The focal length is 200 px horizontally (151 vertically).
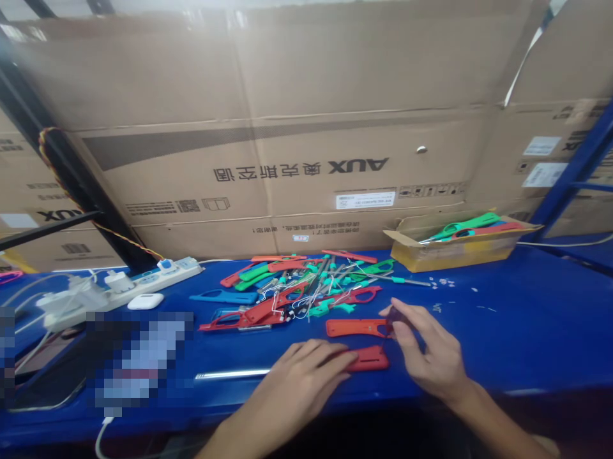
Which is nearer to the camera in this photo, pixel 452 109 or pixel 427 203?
pixel 452 109

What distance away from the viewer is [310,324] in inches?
14.55

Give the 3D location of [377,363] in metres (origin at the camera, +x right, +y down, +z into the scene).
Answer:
(0.099, 0.247, 0.289)

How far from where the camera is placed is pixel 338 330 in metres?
0.35

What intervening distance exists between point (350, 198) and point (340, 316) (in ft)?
1.12

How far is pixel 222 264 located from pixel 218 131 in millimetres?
426

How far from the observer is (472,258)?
1.614 ft

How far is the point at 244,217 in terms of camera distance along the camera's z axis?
1.698 ft

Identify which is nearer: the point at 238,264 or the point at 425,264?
the point at 425,264

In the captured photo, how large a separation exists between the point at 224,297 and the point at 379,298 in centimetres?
32.4

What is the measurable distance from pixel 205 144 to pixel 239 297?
425 mm

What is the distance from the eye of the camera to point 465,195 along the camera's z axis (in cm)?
53.5

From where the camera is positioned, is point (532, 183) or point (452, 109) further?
point (532, 183)

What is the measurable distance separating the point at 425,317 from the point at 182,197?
1.773 ft

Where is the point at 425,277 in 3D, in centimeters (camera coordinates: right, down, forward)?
(27.7, 14.8, 48.4)

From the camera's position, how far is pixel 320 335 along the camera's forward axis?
0.34 m

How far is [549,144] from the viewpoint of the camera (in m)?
0.47

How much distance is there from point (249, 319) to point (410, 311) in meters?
0.27

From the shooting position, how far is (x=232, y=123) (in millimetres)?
393

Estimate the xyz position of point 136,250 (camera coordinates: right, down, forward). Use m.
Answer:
(-0.462, 0.077, 0.550)

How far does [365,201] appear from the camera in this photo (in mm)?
509
